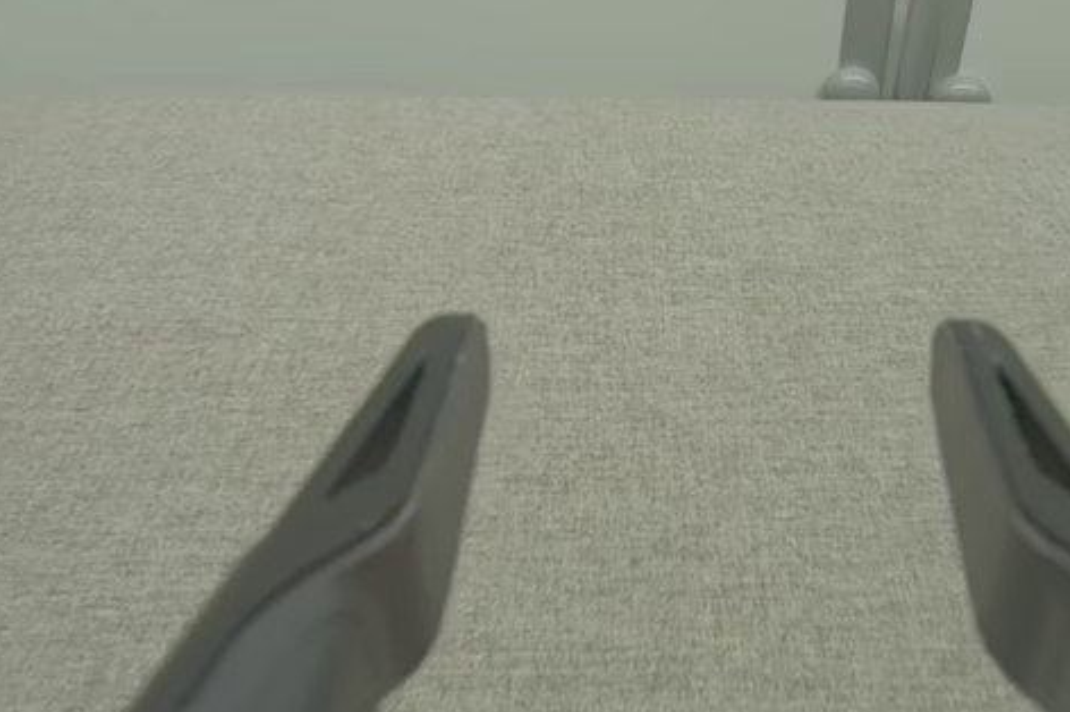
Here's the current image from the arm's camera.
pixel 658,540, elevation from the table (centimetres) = 0.0
